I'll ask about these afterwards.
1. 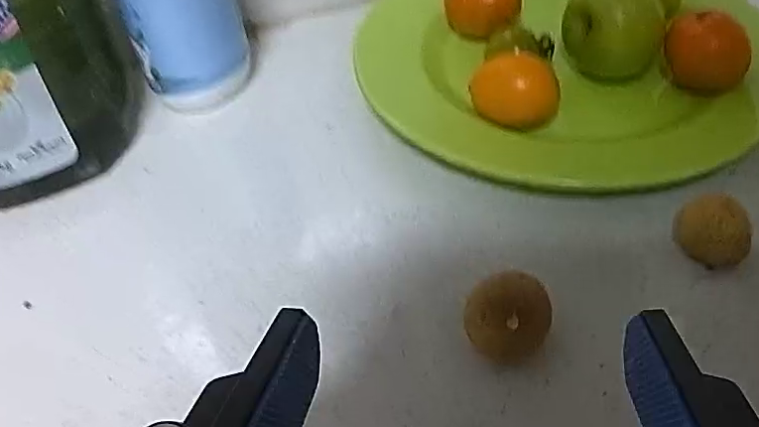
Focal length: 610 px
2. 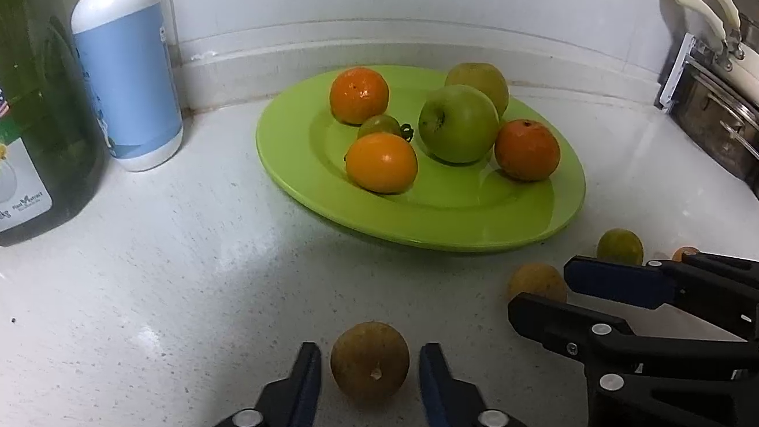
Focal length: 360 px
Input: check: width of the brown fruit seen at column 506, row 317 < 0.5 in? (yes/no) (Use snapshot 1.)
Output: no
